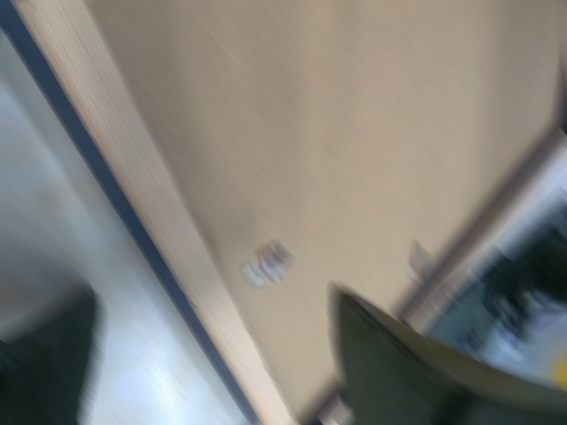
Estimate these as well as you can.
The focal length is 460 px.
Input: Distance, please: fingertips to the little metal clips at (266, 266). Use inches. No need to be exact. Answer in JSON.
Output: {"answer_in": 2}
